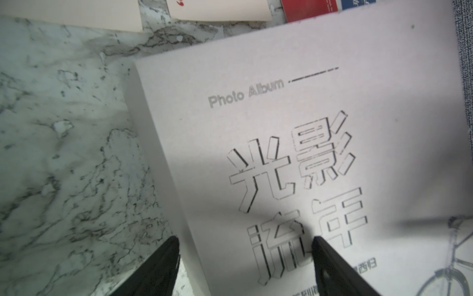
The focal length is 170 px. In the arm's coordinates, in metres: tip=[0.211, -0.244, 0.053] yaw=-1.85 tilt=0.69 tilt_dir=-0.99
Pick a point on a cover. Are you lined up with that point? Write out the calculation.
Cover: at (255, 102)
Going straight down, the gripper lands at: (241, 244)
Gap right in the picture: about -0.002 m
Gap up in the picture: about 0.071 m
Picture right, in the arm's axes = (cos(yaw), sin(yaw)) = (cos(-1.85), sin(-1.85)) = (-0.276, -0.961)
Picture up, in the arm's axes = (-sin(yaw), cos(yaw)) = (0.961, -0.276)
Move = gap right * picture right + gap up * picture up = -0.002 * (-0.276, -0.961) + 0.071 * (0.961, -0.276) = (0.069, -0.018) m
New position = tip + move = (0.211, -0.244) + (0.069, -0.018) = (0.280, -0.262) m
Distance to move = sqrt(0.069^2 + (-0.018)^2) = 0.071 m
Lined up (within 0.02 m)? 0.071 >= 0.02, so no
